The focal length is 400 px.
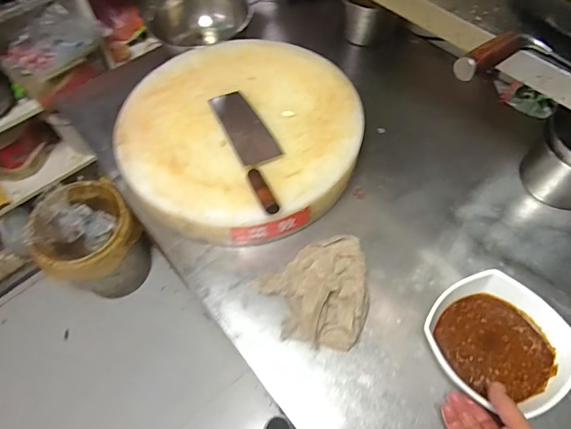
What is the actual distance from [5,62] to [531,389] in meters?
1.39

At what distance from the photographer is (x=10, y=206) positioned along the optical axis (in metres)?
1.36

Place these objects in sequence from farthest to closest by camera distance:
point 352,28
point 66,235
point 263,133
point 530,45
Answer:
point 66,235 → point 352,28 → point 263,133 → point 530,45

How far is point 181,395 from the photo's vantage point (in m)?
1.37

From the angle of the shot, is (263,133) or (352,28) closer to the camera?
(263,133)

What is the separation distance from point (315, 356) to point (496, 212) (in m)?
0.42

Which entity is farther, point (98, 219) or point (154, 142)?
point (98, 219)

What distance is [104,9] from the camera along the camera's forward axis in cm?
123.3

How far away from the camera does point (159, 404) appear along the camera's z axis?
1.37 metres

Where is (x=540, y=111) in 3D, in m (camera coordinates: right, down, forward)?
(0.522, -0.211, 0.841)

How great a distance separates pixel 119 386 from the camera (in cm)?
141.2

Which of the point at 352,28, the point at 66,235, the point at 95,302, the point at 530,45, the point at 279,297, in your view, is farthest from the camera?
the point at 95,302

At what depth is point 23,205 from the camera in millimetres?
1376

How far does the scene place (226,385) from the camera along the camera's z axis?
1.33 meters

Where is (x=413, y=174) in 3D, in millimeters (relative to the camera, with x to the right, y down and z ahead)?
(250, -78, 793)

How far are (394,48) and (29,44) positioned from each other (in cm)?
97.3

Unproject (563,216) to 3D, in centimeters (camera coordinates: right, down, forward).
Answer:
(49.8, 0.3, 73.7)

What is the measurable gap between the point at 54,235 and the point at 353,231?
1.11 metres

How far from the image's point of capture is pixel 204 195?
67.4cm

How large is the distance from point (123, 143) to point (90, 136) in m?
0.18

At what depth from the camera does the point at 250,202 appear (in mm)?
649

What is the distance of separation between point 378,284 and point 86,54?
103.6 centimetres

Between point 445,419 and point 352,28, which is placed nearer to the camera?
point 445,419
